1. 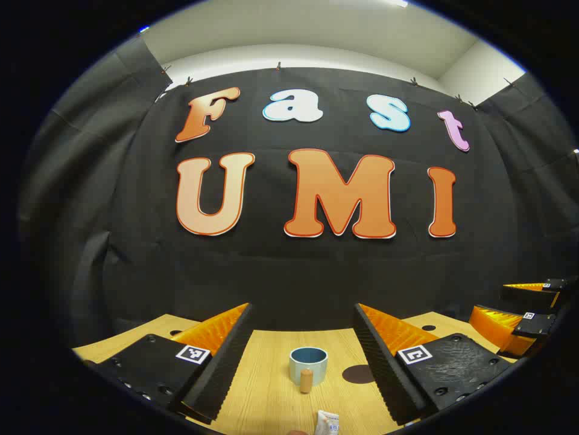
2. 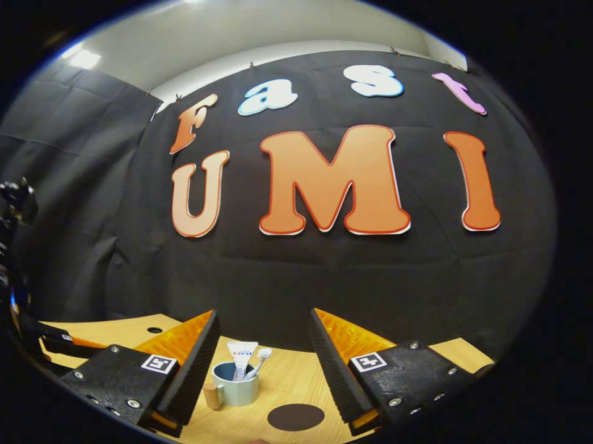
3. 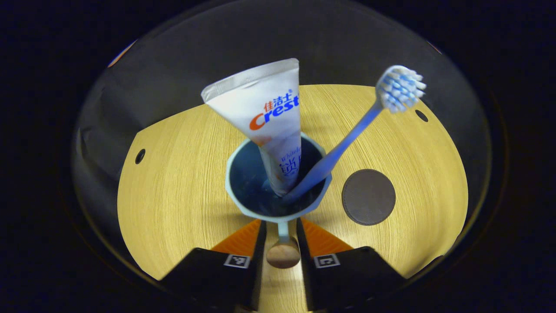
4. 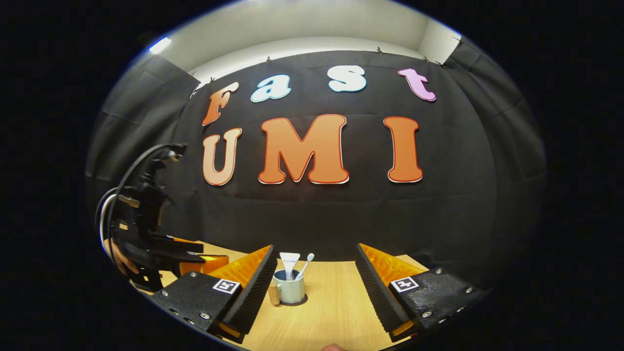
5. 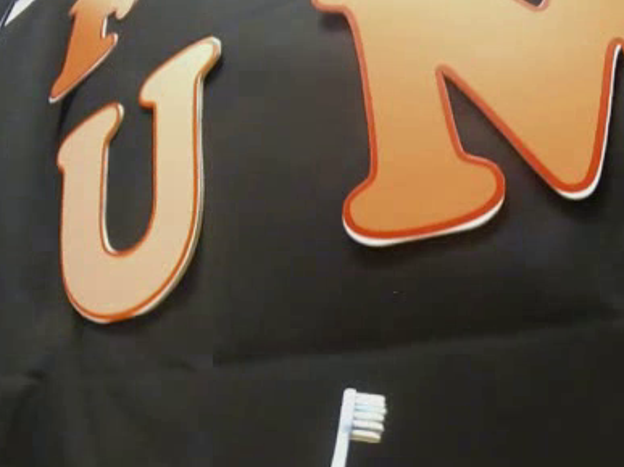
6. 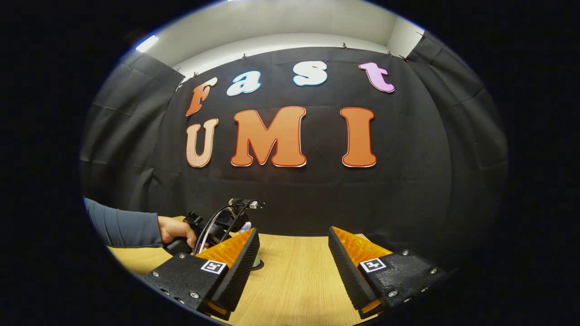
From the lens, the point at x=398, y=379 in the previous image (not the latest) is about 13 in away.
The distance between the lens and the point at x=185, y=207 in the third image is 9 in.
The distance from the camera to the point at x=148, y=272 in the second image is 24 in.
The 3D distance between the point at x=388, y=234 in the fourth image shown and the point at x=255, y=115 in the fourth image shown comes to 32 in.
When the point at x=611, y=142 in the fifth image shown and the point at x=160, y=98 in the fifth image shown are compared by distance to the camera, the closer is the point at x=611, y=142 in the fifth image shown.
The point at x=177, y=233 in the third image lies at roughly 8 in from the camera.
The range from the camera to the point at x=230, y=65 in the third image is 8 in.
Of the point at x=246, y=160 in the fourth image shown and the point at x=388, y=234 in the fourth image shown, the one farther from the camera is the point at x=246, y=160 in the fourth image shown.
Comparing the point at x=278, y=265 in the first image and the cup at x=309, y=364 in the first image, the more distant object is the point at x=278, y=265 in the first image.
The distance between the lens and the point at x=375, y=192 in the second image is 16 in.
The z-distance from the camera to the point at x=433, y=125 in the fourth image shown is 19 in.
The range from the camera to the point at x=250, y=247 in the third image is 3 in.
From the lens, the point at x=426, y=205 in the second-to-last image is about 14 in away.
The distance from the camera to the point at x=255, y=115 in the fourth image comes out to 25 in.
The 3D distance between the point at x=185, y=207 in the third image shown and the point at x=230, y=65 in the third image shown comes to 14 in.
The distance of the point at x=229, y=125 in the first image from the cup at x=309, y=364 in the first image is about 34 in.
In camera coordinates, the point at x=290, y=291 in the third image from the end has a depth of 11 in.
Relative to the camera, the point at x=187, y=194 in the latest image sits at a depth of 29 in.
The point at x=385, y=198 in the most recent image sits 21 in from the camera.
